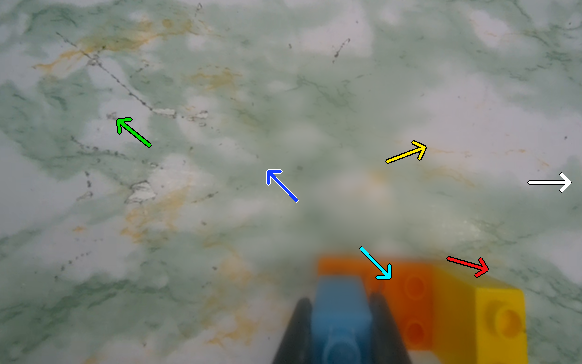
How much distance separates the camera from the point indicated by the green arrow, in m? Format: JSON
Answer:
{"result_m": 0.156}
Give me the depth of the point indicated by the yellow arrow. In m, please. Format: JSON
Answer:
{"result_m": 0.146}
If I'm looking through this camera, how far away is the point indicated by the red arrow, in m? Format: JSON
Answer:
{"result_m": 0.141}
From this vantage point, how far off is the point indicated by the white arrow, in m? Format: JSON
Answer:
{"result_m": 0.140}
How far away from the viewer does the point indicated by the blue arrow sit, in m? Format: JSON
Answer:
{"result_m": 0.150}
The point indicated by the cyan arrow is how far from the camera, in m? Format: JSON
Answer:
{"result_m": 0.133}
